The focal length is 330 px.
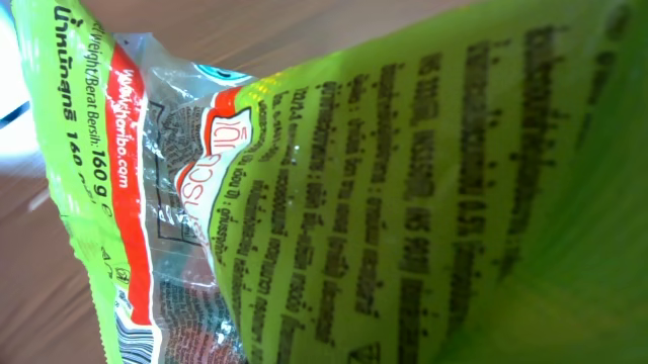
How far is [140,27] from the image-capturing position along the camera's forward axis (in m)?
0.296

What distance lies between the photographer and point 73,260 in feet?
1.063

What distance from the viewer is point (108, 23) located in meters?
0.304

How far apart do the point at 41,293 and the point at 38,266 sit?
0.093ft

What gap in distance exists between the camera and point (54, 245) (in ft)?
1.082

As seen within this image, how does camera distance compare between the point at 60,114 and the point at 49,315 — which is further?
the point at 49,315

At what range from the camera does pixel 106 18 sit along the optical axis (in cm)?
30.5

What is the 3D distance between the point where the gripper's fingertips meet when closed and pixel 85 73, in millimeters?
91

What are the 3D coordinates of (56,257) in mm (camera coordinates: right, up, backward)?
(-269, -78, -330)

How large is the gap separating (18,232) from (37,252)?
3.2cm

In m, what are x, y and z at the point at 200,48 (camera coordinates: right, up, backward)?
(-0.103, 0.114, -0.281)

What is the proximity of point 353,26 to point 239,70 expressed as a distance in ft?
0.326

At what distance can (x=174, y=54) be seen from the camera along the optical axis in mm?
288

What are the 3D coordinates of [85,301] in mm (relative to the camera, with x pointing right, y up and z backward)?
(-233, -120, -322)

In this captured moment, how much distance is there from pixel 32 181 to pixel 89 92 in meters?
0.337

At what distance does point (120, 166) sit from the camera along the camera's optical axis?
9.7 centimetres

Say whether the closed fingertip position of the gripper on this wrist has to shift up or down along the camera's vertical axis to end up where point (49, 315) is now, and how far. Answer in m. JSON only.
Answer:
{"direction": "down", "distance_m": 0.105}

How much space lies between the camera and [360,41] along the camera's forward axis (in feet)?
0.811

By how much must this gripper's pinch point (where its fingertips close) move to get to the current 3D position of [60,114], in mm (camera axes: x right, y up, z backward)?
(-74, 54, 2)

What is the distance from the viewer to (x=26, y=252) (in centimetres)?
33.9

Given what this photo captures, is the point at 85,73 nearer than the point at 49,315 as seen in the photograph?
Yes

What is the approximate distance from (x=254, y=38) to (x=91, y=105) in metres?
0.201

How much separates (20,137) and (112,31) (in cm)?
12.1
